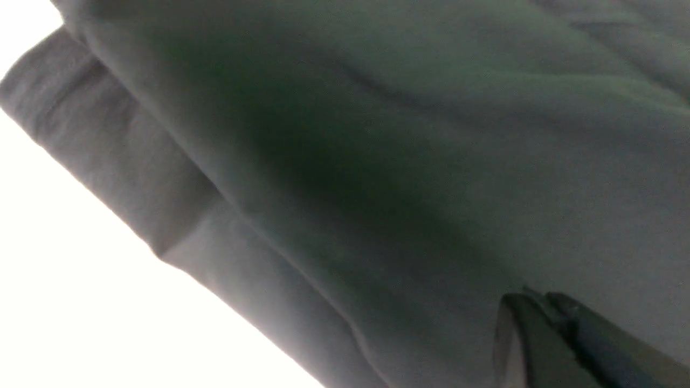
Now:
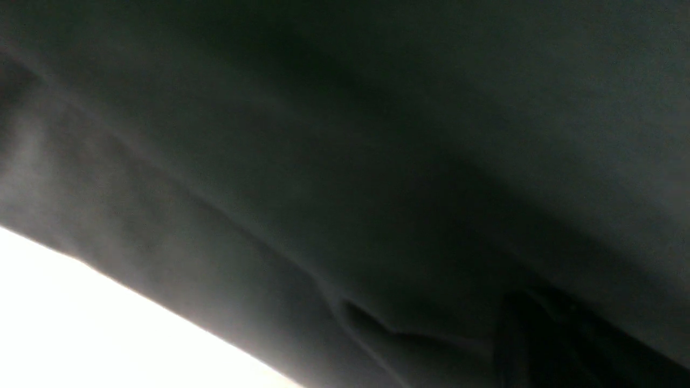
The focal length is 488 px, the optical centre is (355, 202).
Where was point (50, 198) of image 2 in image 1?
[184, 253]
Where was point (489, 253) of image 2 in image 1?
[423, 305]
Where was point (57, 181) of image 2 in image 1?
[191, 244]
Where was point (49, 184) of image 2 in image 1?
[186, 245]
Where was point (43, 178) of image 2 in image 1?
[184, 241]
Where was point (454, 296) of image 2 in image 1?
[403, 331]
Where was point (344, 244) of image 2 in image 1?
[345, 294]
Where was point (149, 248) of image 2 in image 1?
[233, 287]
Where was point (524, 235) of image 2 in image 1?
[441, 296]
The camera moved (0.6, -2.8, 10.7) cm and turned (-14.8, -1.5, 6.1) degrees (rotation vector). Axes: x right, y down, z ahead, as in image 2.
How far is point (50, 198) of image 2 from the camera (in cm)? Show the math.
In image 1: (184, 253)
Lens distortion: small
Corrected for the turn = (184, 253) rotated by (14.8, 1.5, -6.1) degrees = (198, 144)
Shift in x = 198 - 50 = 148 px
Pixels from centre = 198 - 355 = -157 px
Depth = (focal length * move right - pixels from centre * move ahead) / shift = (488 * 0.6 - (-157) * 10.7) / 148 = (292.8 - (-1679.9)) / 148 = 1972.7 / 148 = 13.3 cm
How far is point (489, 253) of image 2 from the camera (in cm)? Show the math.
In image 1: (423, 305)
Lens distortion: small
Corrected for the turn = (423, 305) rotated by (14.8, 1.5, -6.1) degrees = (438, 169)
Shift in y = 169 - 253 = -84 px
Pixels from centre = 169 - 202 = -33 px
Depth = (focal length * move down - pixels from centre * move ahead) / shift = (488 * (-2.8) - (-33) * 10.7) / (-84) = (-1366.4 - (-353.1)) / (-84) = -1013.3 / (-84) = 12.1 cm
